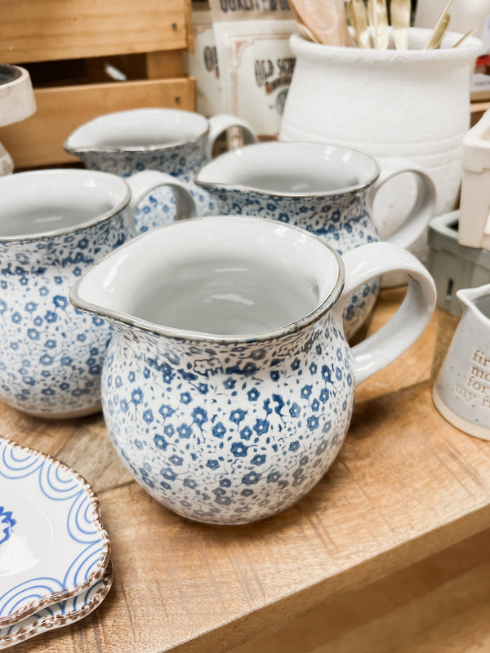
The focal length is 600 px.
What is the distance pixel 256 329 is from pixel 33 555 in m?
0.25

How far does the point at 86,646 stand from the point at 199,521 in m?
0.11

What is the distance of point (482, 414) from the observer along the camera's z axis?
20.6 inches

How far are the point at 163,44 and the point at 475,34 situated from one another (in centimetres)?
39

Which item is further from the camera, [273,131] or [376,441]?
[273,131]

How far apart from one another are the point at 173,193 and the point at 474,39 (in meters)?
0.37

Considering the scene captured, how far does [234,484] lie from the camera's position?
0.39 meters

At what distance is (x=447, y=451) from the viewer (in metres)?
0.53

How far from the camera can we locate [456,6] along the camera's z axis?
72cm

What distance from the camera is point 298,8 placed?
67cm

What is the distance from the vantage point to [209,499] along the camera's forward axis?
1.32ft

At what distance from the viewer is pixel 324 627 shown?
0.75 metres

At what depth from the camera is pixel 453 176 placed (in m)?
0.69

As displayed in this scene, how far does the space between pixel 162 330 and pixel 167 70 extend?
0.57 metres

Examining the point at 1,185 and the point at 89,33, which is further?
the point at 89,33

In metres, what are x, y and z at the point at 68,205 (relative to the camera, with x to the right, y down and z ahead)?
(-0.17, -0.12, 0.58)

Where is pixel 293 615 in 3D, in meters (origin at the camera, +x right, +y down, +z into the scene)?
(0.04, 0.21, 0.44)

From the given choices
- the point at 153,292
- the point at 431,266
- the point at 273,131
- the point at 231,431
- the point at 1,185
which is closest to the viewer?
the point at 231,431

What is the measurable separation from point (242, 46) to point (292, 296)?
1.55ft

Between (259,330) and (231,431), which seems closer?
(231,431)

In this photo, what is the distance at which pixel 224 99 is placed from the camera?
84 centimetres

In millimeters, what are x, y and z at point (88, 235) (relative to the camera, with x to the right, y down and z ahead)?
(-126, -73, 480)

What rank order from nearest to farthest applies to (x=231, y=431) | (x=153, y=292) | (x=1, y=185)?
1. (x=231, y=431)
2. (x=153, y=292)
3. (x=1, y=185)
